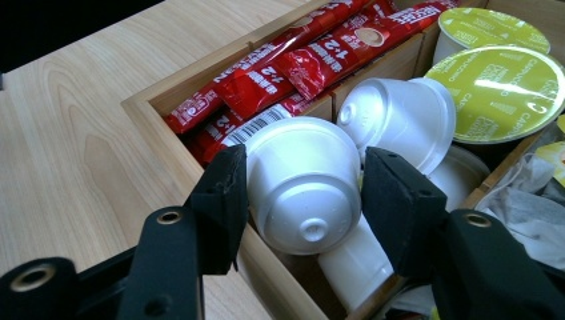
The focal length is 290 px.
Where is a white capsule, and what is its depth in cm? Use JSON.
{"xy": [300, 191], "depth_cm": 8.2}
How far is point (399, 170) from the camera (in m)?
0.078
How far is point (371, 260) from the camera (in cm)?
9.1
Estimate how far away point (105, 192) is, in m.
0.213
